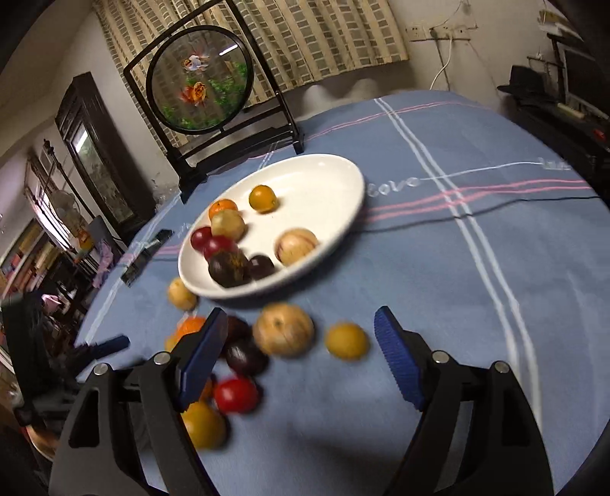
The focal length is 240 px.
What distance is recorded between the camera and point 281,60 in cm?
79.3

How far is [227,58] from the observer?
38.3 centimetres

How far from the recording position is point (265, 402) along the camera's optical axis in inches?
5.63

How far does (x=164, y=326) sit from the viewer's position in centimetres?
24.7

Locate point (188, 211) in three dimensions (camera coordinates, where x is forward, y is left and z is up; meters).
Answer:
(0.477, 0.253, 0.082)

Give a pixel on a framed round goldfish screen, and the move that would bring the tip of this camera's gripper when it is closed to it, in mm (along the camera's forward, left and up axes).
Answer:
(200,76), offset (281, 243, 448)

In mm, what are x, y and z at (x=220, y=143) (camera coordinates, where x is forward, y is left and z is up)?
(1187, 467, 600)

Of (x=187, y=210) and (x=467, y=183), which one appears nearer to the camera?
(x=467, y=183)

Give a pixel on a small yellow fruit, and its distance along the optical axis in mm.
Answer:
(347, 340), 138 mm

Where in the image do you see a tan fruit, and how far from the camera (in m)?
(284, 335), 0.152 m

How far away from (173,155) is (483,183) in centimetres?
68.7

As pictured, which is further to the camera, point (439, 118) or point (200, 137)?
point (200, 137)

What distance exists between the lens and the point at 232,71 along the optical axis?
0.41 meters

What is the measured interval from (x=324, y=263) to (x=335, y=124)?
0.41 meters

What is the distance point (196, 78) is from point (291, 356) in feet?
1.98

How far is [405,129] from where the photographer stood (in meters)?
0.34

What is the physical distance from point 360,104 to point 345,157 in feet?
1.04

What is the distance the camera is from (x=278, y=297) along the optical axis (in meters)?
0.21

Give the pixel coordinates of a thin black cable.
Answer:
[496, 207]

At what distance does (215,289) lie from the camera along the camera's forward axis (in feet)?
0.79
